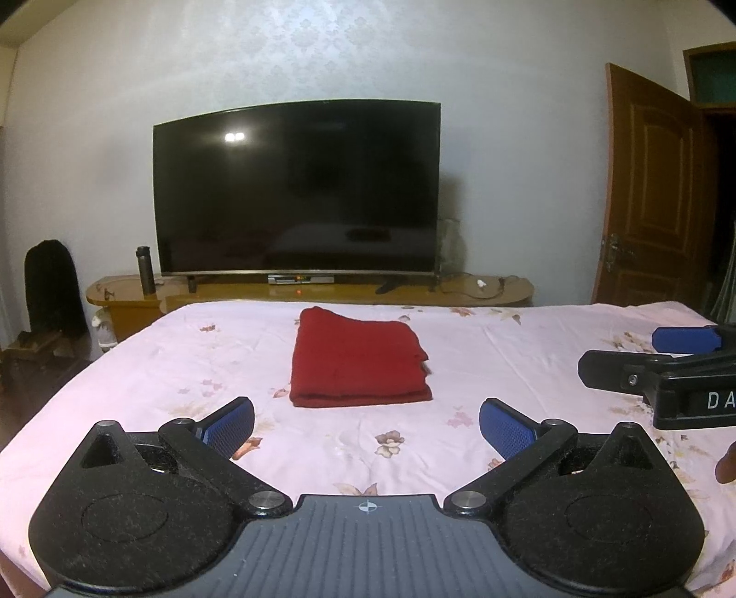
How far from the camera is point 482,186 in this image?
1.461 m

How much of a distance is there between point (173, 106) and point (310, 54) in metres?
0.723

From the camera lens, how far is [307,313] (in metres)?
0.728

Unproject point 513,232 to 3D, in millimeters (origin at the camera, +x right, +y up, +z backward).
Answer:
(702, 433, -1539)

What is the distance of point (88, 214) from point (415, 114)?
1833 millimetres

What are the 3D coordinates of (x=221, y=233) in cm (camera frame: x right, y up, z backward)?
(-60.0, 35.4, -128.1)

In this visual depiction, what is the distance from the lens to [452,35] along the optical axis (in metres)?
1.162

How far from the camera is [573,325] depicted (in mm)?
833

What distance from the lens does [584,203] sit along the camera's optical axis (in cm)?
146.2

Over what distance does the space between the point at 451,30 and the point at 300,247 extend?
1272 mm

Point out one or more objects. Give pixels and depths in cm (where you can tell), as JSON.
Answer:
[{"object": "large dark TV", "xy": [297, 189], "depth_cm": 122.0}, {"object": "low wooden console", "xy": [322, 292], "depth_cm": 131.4}, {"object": "wooden door", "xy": [653, 193]}, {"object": "pink floral bedsheet", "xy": [506, 350], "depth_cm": 69.6}, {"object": "dark flask", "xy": [146, 270], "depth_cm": 121.6}, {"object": "red garment", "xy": [357, 359], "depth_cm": 56.4}]

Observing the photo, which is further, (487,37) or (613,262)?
(613,262)

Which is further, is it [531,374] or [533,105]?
[533,105]

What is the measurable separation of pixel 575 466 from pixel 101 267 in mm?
2227

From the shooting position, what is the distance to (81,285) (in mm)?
1591

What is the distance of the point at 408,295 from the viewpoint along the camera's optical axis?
4.256ft

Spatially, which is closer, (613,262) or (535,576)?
(535,576)

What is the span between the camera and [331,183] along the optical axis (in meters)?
1.213
